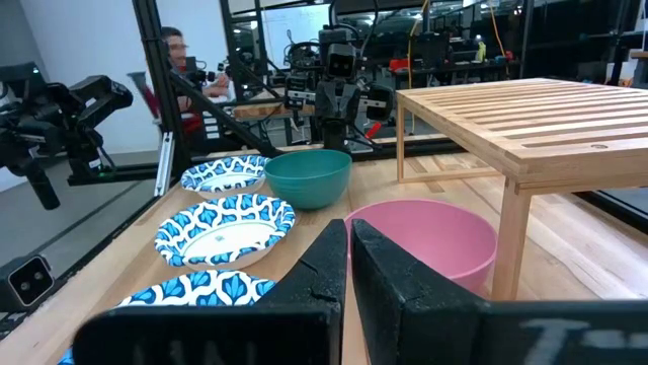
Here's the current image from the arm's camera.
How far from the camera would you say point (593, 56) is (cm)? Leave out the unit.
410
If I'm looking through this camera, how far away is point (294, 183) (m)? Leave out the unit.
0.50
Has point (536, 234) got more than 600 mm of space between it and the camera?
No
